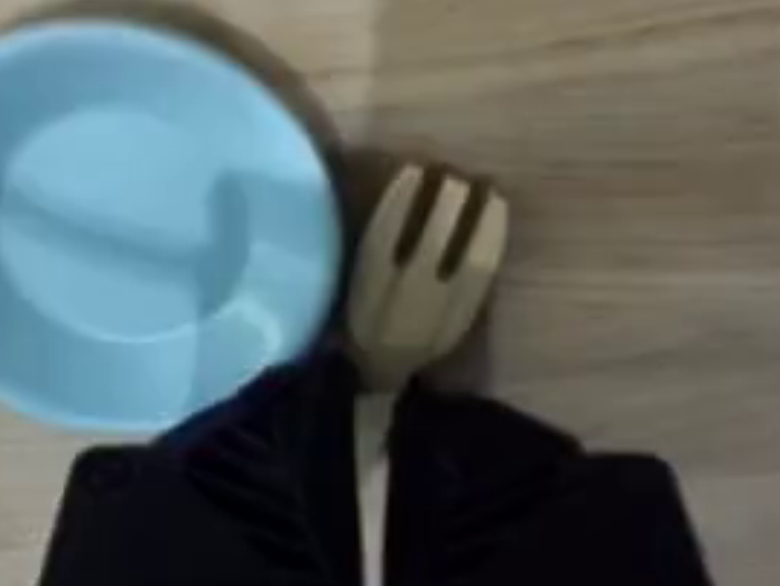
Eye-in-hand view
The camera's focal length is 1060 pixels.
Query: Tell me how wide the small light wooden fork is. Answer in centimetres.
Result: A gripper closing on the small light wooden fork needs an opening of about 2.6 cm.
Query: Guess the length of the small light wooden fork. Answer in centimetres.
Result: Along its longest axis, the small light wooden fork measures 4.4 cm.
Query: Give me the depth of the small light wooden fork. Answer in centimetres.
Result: Judging by eye, the small light wooden fork is 20.1 cm from the camera.
